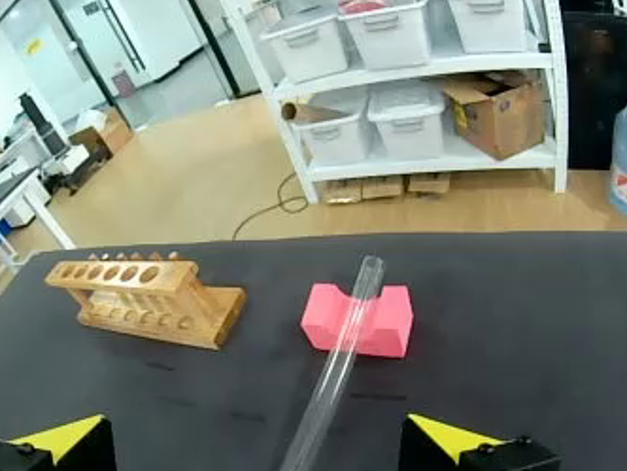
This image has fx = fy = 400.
Please tell me the depth of the pink block @ (389,331) as seen from the camera. No need to be exact. Answer in a sentence.
=> Relative to the camera, the pink block @ (389,331) sits at a depth of 28 cm.
The test tube @ (327,377) is how far from the camera? No need to be exact. Answer in a sentence.
=> The test tube @ (327,377) has a depth from the camera of 29 cm.
Length of the straight line joining pixel (0,112) and the test tube @ (327,377)? No need to be exact. Answer in a sentence.
=> Going straight from pixel (0,112) to the test tube @ (327,377) covers 523 cm.
For my depth test, please say which of pixel (0,112) and pixel (133,333) is the farther object. Answer in a sentence.
=> Of the two, pixel (0,112) and pixel (133,333), the farther is pixel (0,112).
So how far away from us is pixel (150,173) in this picture? No need to be exact. Answer in a sentence.
=> In camera coordinates, pixel (150,173) has a depth of 296 cm.
Tell me the distance between the camera and pixel (252,201). No need to be exact. Answer in a sentence.
=> The camera is separated from pixel (252,201) by 210 cm.
Checking: how far is pixel (29,133) from my camera right now? No need to be exact. Answer in a sentence.
=> Pixel (29,133) lies at roughly 336 cm from the camera.
Using depth, how far is the pink block @ (389,331) from pixel (159,87)? No need to be exact. Answer in a sentence.
=> Measured in 3D, the distance from the pink block @ (389,331) to pixel (159,87) is 481 cm.
